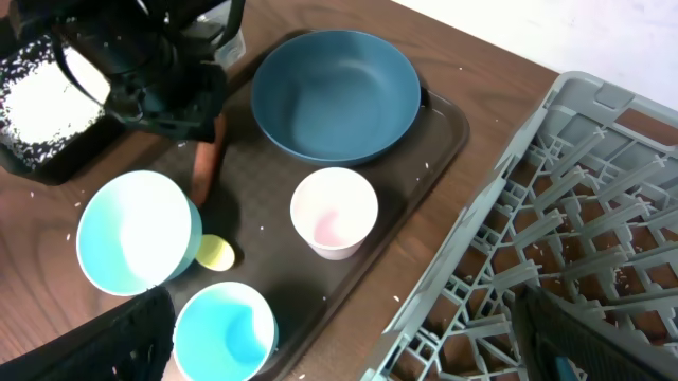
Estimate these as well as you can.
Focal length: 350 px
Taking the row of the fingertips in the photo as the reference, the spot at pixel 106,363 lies below it.
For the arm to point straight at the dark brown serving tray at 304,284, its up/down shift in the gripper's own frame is 166mm down.
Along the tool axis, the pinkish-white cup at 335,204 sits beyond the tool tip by 244mm.
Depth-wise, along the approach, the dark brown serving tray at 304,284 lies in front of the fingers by 210mm.
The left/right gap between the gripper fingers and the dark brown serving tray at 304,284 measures 33mm to the left.
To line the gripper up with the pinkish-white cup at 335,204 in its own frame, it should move 2mm to the left and 91mm down.
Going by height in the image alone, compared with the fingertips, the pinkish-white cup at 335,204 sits higher.
